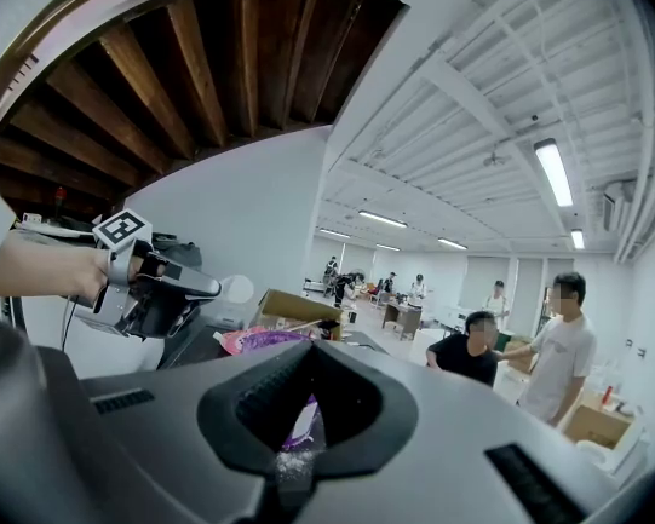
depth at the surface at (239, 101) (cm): 86.4
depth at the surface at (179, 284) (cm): 18.3
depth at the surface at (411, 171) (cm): 230.7
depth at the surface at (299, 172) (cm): 156.1
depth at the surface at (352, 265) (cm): 591.3
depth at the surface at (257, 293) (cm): 155.6
